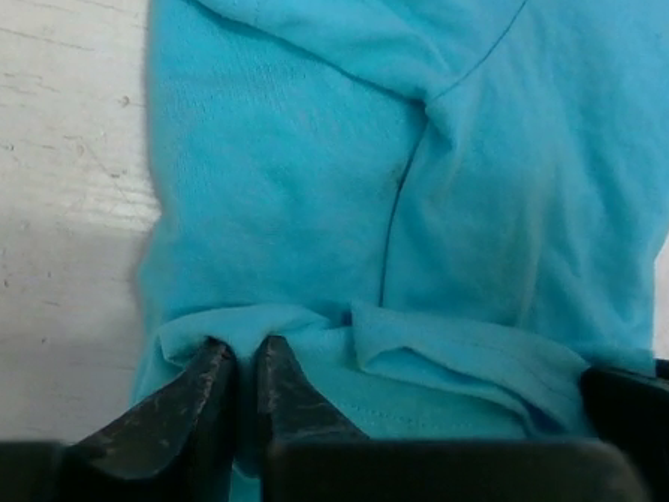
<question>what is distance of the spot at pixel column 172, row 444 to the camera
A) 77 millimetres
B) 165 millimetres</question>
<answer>A</answer>
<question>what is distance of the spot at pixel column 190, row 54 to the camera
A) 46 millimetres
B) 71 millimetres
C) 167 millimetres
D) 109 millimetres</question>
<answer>C</answer>
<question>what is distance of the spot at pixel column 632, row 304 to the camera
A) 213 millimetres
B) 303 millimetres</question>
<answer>A</answer>
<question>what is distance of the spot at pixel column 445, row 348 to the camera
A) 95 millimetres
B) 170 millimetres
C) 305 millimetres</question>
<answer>B</answer>
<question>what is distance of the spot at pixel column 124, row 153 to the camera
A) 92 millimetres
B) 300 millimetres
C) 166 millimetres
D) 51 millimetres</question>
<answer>C</answer>
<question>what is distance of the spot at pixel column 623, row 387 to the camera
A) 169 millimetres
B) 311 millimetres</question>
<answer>A</answer>
